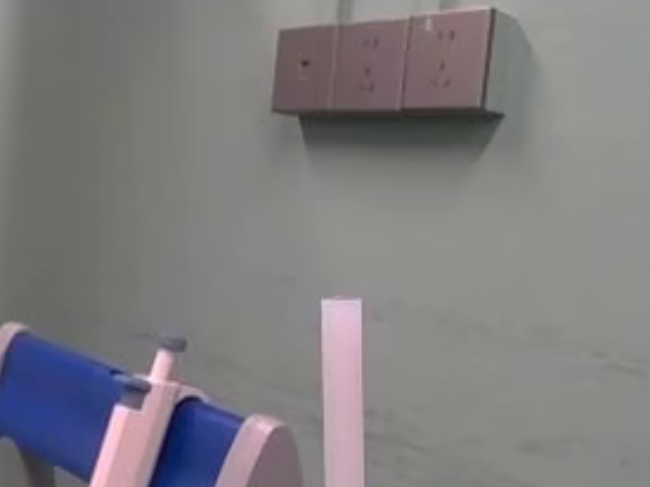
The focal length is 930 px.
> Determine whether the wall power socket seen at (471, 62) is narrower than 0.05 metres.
No
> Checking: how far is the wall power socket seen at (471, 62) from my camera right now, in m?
0.792
